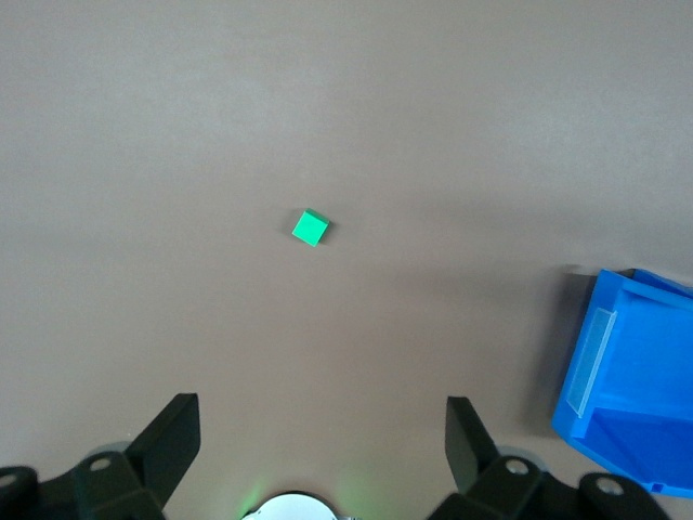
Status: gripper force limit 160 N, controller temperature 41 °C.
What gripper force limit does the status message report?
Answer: The reported gripper force limit is 160 N.
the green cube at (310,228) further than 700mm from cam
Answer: nope
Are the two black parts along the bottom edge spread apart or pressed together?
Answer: Spread apart
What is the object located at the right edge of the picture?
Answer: A blue plastic bin
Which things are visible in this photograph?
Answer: The photograph shows a green cube, a blue plastic bin, two black gripper fingers and a white rounded object on a plain greyish surface.
